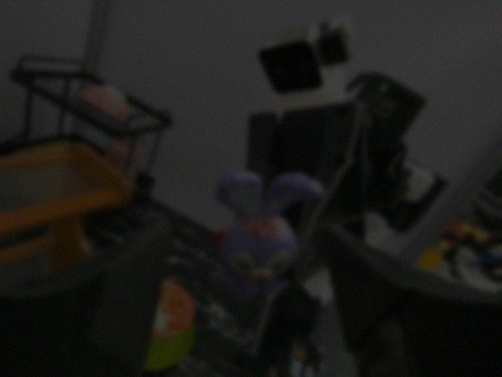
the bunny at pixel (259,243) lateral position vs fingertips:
Right 5 mm
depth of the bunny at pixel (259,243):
129 mm
